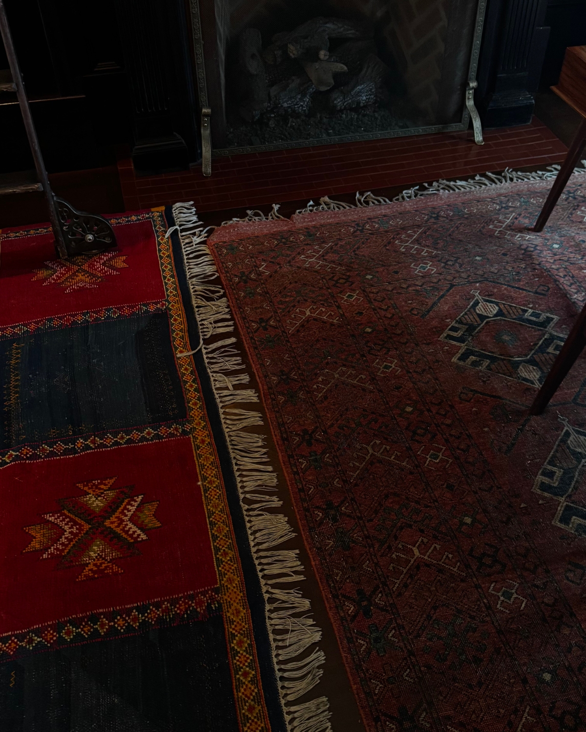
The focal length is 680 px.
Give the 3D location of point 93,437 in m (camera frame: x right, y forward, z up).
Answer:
(-0.59, 2.01, -0.21)

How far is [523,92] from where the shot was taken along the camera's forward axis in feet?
11.1

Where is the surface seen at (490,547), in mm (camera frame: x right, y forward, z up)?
(495, 1717, -456)

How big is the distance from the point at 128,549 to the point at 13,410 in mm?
653

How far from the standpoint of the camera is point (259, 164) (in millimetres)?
3252

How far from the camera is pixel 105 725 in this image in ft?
4.72

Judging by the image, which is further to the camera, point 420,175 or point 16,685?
point 420,175

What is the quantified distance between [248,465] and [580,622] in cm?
92

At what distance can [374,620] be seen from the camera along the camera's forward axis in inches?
62.7

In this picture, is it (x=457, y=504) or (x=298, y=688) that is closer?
(x=298, y=688)

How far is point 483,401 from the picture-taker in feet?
6.80

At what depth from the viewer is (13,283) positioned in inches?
101

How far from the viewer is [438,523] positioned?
5.81 ft

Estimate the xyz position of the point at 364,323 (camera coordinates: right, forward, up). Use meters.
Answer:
(0.25, 2.36, 0.15)

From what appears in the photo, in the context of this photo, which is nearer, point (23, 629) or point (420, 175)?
point (23, 629)

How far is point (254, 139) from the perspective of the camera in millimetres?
3326

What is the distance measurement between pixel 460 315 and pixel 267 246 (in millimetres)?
820

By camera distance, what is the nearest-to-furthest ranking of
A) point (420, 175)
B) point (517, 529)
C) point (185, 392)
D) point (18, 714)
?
point (18, 714)
point (517, 529)
point (185, 392)
point (420, 175)

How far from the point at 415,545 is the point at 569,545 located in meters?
0.38

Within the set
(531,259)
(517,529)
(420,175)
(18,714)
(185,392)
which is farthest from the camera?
(420,175)

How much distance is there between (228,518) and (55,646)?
51cm

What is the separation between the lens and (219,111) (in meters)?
3.17

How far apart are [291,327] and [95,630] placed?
3.80ft
